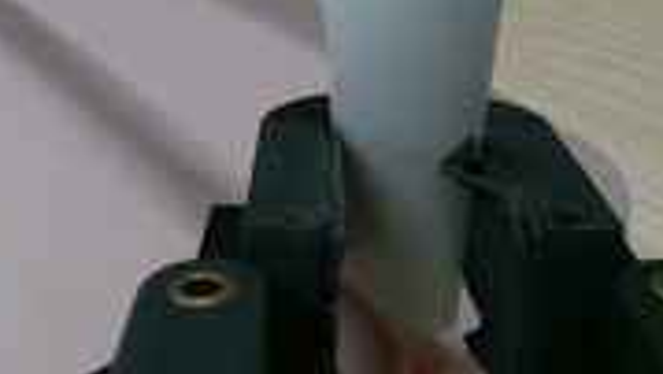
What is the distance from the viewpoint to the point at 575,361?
79 mm

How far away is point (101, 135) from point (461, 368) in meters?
0.079

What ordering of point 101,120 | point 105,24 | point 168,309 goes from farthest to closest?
point 105,24 > point 101,120 > point 168,309

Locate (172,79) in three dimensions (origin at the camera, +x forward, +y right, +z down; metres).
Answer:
(0.166, -0.033, -0.023)

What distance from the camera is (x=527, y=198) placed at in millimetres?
79

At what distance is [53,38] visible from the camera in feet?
0.584

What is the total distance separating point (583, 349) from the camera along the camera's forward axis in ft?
0.259

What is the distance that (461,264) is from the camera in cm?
9.9

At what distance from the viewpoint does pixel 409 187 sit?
3.55 inches

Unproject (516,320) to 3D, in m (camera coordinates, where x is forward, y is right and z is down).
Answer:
(0.080, 0.018, 0.013)

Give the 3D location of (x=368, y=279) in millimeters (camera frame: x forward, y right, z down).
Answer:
(107, 5, 12)

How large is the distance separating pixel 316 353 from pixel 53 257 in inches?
2.14

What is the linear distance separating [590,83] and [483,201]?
304mm

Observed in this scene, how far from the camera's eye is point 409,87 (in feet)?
0.272

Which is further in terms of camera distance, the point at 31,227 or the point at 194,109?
the point at 194,109

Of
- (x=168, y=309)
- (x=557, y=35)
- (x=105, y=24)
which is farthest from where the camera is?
(x=557, y=35)

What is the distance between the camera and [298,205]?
0.078 meters

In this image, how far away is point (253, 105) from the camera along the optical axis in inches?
6.32

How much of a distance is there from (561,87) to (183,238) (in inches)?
11.26

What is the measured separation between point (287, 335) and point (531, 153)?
0.033 metres

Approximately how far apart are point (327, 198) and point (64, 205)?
0.215 ft

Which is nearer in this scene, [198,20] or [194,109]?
[194,109]
